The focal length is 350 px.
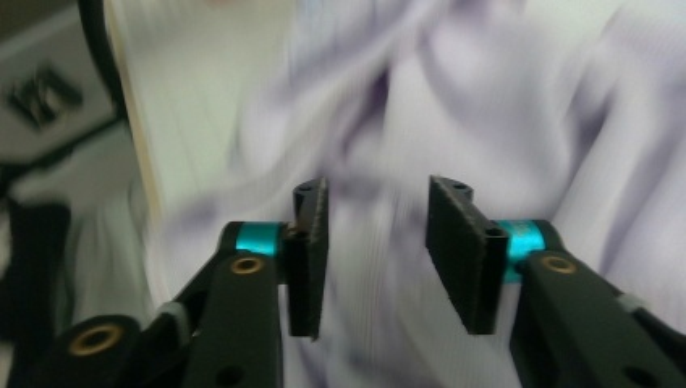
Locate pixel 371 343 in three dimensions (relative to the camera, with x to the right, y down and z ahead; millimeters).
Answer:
(12, 63, 147)

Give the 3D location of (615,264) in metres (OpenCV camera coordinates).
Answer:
(0.110, 0.029, 0.141)

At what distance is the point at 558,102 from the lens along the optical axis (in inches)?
7.47

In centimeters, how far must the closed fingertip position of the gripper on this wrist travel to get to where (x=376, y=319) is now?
6.3

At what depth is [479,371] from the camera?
13.3 centimetres

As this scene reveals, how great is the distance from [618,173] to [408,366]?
0.129m

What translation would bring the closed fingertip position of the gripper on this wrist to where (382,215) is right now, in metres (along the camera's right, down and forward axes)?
(0.011, 0.005, 0.066)

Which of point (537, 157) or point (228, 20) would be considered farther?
point (228, 20)

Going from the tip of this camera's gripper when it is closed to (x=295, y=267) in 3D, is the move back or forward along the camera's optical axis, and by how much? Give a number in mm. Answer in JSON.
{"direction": "back", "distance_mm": 37}

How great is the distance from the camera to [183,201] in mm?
219

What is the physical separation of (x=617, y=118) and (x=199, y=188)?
0.236m

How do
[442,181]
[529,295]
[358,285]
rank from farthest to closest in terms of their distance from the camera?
[358,285]
[442,181]
[529,295]

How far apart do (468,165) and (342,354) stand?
0.111 meters

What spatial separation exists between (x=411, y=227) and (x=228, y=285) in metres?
0.122

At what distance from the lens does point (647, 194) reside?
0.499ft

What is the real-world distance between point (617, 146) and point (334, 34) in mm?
203

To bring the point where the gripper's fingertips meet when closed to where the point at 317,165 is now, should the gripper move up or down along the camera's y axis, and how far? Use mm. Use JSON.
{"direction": "up", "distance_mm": 23}

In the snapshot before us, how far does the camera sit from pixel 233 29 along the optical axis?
12.59 inches

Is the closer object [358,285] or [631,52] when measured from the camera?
[358,285]

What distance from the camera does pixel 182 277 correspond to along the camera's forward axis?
0.188 metres

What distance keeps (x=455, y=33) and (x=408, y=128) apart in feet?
0.297

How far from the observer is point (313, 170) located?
8.10 inches

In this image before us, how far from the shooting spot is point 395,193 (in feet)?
0.604

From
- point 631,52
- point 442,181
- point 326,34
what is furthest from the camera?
point 326,34

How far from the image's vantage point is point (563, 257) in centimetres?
6.9

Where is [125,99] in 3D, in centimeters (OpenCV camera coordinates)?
(-18.8, -8.2, 30.3)

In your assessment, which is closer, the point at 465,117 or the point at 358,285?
the point at 358,285
